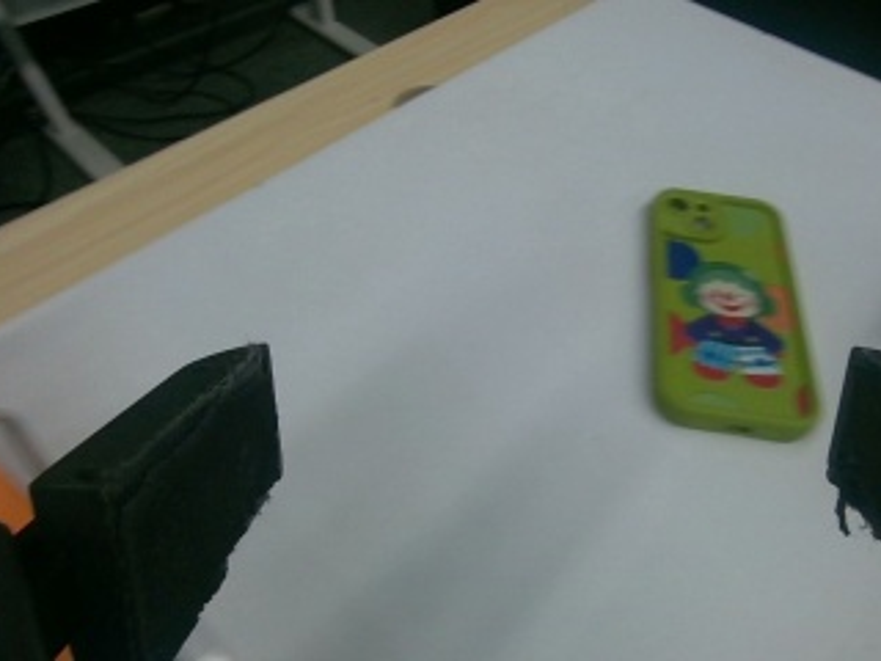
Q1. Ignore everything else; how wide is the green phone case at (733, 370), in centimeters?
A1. 7.6 centimeters

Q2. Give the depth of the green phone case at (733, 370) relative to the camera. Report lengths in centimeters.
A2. 27.7 centimeters

